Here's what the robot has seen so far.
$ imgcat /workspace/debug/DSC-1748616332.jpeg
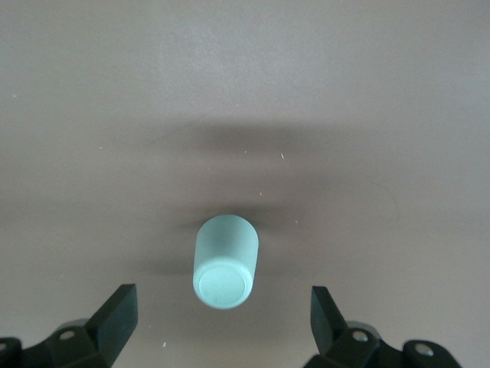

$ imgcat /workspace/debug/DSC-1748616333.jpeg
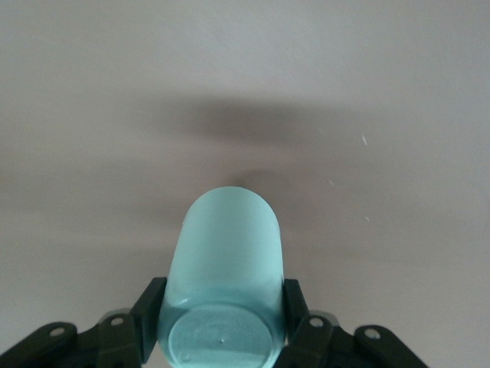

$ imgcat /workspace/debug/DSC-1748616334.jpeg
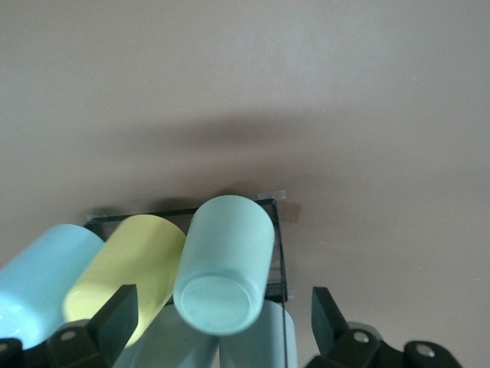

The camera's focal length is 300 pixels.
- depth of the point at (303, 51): 283 mm
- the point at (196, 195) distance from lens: 336 mm
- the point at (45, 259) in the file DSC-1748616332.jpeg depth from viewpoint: 360 mm
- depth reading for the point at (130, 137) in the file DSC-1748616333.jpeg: 264 mm
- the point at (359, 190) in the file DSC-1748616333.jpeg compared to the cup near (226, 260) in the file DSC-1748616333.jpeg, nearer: the cup near (226, 260) in the file DSC-1748616333.jpeg
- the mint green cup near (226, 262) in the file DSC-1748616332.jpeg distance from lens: 267 mm
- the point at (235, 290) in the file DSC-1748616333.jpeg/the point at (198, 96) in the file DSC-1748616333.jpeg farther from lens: the point at (198, 96) in the file DSC-1748616333.jpeg
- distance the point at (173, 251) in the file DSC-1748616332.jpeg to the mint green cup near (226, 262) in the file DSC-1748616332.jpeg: 114 mm
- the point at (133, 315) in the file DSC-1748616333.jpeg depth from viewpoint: 119 mm
